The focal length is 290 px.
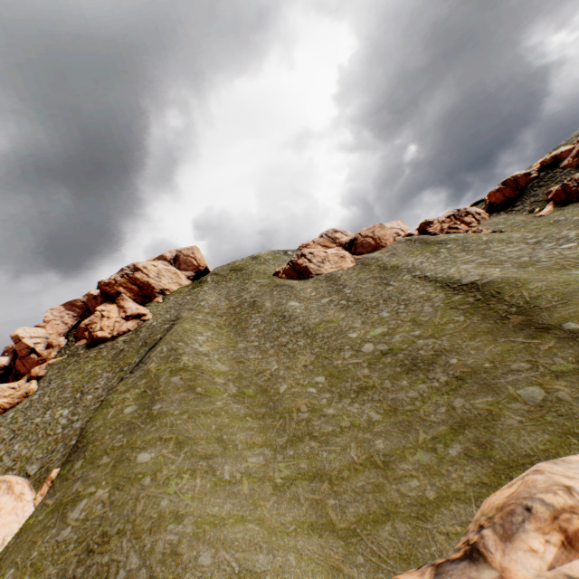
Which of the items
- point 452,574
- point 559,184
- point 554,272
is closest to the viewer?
point 452,574

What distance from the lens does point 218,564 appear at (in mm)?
12023

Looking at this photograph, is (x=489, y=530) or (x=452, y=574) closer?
(x=452, y=574)

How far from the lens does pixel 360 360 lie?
2669cm

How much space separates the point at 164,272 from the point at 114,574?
65.8 m

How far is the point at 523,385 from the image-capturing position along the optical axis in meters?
17.1

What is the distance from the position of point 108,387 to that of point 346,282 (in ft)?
125

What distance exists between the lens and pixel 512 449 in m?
14.3

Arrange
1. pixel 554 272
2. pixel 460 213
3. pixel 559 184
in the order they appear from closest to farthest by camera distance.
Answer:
pixel 554 272 < pixel 559 184 < pixel 460 213

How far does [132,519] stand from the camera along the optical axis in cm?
1496

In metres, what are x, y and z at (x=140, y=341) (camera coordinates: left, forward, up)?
(26.47, 51.50, -9.25)

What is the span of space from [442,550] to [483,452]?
5.36 m

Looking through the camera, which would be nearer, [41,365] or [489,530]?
[489,530]

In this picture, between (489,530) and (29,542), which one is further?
(29,542)

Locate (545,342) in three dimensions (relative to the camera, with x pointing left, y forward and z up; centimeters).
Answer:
(-1681, 1897, -347)

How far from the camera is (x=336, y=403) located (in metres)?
22.7

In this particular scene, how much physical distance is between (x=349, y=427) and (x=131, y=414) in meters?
18.5

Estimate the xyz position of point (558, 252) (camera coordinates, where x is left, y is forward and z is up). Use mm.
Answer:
(-27934, 30047, 3803)

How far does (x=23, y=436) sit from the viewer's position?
121 feet

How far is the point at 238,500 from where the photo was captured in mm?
15516

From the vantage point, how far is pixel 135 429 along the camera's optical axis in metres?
22.6

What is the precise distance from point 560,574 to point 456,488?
5.48m

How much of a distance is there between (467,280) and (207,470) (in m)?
29.1
